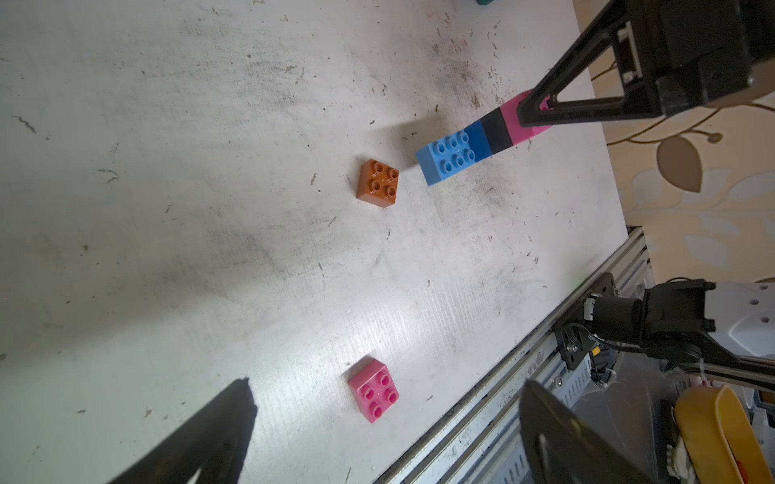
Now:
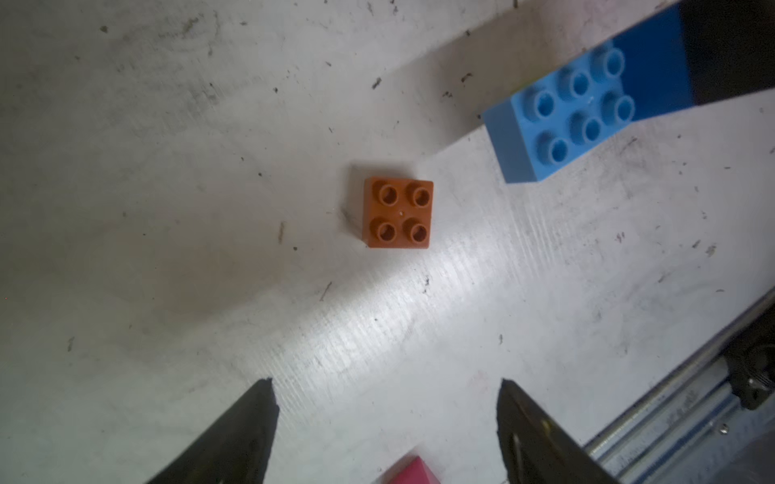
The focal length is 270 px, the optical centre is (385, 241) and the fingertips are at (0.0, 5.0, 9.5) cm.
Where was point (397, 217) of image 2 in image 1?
[381, 181]
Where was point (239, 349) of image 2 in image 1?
[274, 243]
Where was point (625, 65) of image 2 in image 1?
[469, 139]
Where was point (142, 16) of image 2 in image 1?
[268, 57]
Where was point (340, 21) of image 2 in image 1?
[359, 90]
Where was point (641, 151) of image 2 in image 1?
[496, 195]
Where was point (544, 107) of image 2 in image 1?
[441, 149]
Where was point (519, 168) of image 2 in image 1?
[433, 175]
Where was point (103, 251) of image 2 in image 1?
[210, 158]
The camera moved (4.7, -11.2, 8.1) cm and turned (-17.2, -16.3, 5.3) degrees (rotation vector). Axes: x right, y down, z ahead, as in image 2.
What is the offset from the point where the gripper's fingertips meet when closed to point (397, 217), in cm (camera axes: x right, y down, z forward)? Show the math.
In image 1: (381, 181)
Lens distortion: small
Without the rotation = (381, 181) rotated by (17.2, 16.3, -5.3) degrees = (454, 79)
Disparity in y = 79 - 217 = -138 px
Pixels from centre = 79 - 241 = -162 px
Depth = (focal length * move down - pixels from centre * move ahead) / disparity = (270 * (-11.2) - (-162) * 8.1) / (-138) = (-3024 - (-1312.2)) / (-138) = -1711.8 / (-138) = 12.4 cm
Right of the camera = (x - centre x) * depth / focal length = (397 - 385) * 12.4 / 270 = 0.6 cm
Down from the camera = (y - centre y) * depth / focal length = (217 - 241) * 12.4 / 270 = -1.1 cm
From the fingertips = (right, down, depth) - fingertips = (0.6, -1.1, 12.4) - (0.0, 5.0, 9.5) = (0.6, -6.1, 2.9) cm
Would closing now pinch that exact spot? no
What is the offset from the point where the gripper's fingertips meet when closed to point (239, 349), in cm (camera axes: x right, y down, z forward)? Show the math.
In image 1: (274, 243)
Lens distortion: small
Without the rotation = (274, 243) rotated by (17.2, 16.3, -5.3) degrees = (351, 169)
Disparity in y = 169 - 349 = -180 px
Pixels from centre = 169 - 241 = -72 px
Depth = (focal length * move down - pixels from centre * move ahead) / disparity = (270 * (-11.2) - (-72) * 8.1) / (-180) = (-3024 - (-583.2)) / (-180) = -2440.8 / (-180) = 13.6 cm
Right of the camera: about -7.4 cm
Down from the camera: about 5.1 cm
From the fingertips = (right, down, depth) - fingertips = (-7.4, 5.1, 13.6) - (0.0, 5.0, 9.5) = (-7.4, 0.1, 4.1) cm
Would closing now pinch that exact spot? no
